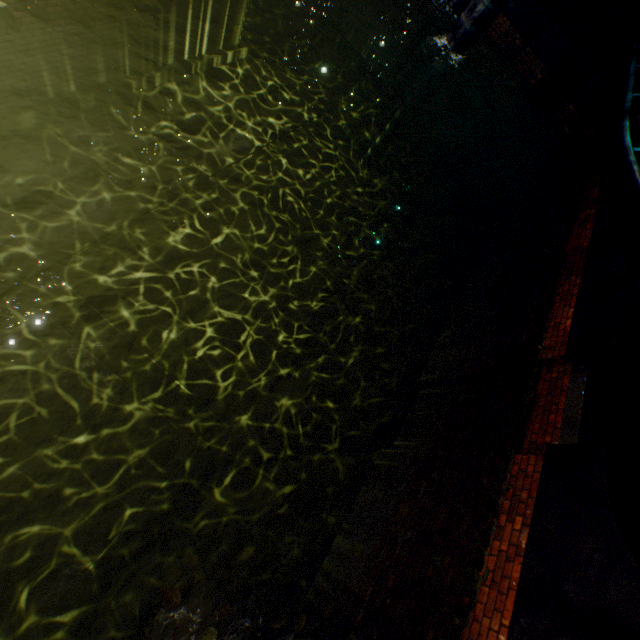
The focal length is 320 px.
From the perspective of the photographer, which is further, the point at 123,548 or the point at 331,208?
the point at 331,208

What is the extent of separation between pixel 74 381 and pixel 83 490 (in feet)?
6.22

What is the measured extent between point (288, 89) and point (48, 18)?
6714mm

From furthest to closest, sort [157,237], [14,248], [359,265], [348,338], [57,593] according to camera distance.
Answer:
1. [359,265]
2. [348,338]
3. [157,237]
4. [14,248]
5. [57,593]

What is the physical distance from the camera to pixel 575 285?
6137 mm

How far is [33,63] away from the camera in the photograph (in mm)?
5605

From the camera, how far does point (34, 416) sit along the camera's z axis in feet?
18.1

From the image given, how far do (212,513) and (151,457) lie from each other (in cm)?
155

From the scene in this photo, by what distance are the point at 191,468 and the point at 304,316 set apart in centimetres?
426

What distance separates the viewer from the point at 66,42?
575 cm

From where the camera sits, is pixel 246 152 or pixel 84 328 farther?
pixel 246 152

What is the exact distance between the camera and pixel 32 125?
6.17 meters

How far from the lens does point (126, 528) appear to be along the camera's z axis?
5496 millimetres

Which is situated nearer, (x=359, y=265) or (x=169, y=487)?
(x=169, y=487)

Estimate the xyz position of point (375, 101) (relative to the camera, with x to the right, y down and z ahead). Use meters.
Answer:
(2.09, -8.23, 12.05)

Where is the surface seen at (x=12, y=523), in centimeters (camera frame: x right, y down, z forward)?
(-481, 318, 501)

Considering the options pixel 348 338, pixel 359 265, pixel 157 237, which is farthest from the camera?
pixel 359 265

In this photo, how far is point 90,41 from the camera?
19.9ft

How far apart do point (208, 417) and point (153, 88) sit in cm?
780

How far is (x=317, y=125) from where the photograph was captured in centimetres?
1096

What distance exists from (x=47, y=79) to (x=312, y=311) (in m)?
6.98

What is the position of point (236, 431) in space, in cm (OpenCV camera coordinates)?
(-175, 234, 671)

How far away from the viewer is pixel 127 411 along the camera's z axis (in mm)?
6102
